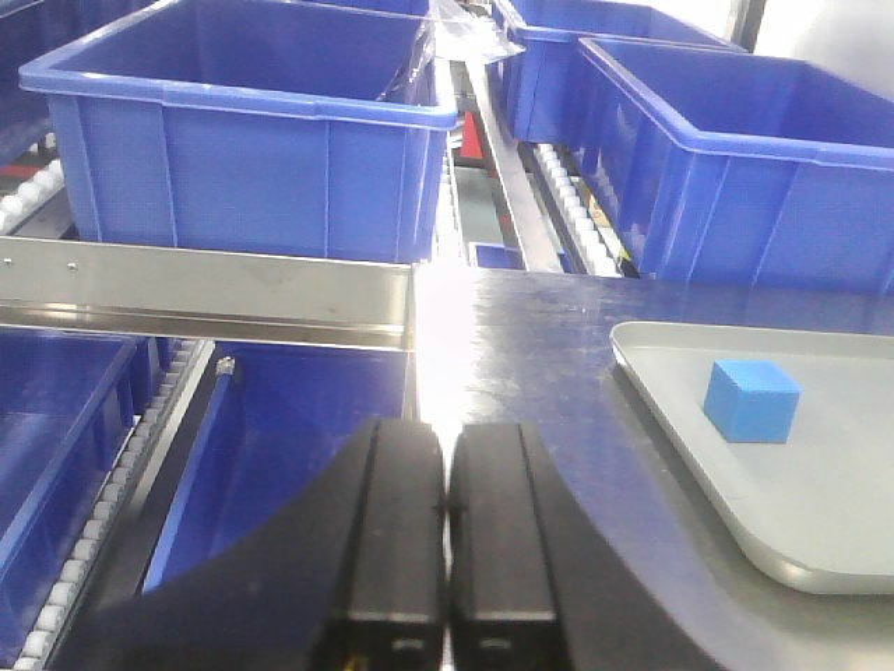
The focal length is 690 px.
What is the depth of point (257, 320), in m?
0.655
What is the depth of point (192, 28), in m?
0.885
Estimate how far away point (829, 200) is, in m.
0.618
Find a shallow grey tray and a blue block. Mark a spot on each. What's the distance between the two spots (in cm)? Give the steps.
Shallow grey tray: at (805, 503), depth ≈ 34.6 cm
Blue block: at (752, 397), depth ≈ 37.7 cm
Gap in the image plane ≈ 5.0 cm
Depth gap = 37.7 − 34.6 = 3.1 cm
Total distance = √(gap in the image plane² + depth gap²) = √(5.0² + 3.1²) = 5.9 cm
